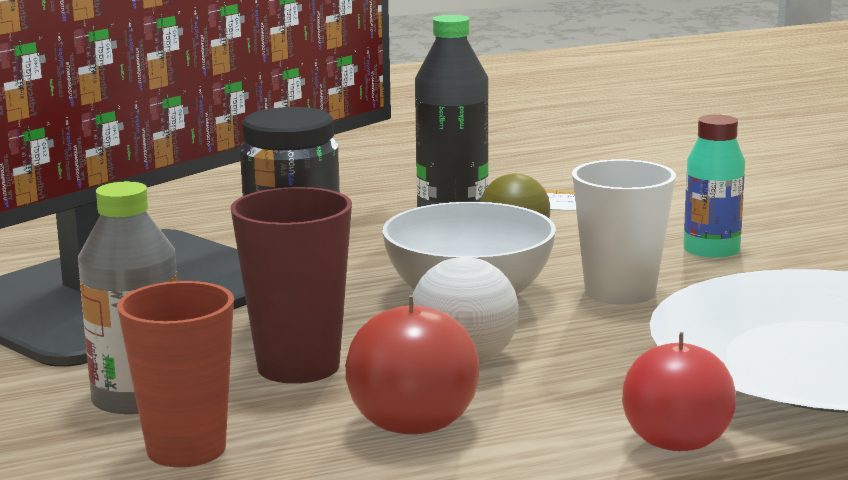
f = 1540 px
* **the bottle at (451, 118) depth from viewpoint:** 4.1 feet
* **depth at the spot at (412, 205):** 4.4 feet
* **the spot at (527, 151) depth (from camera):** 4.9 feet
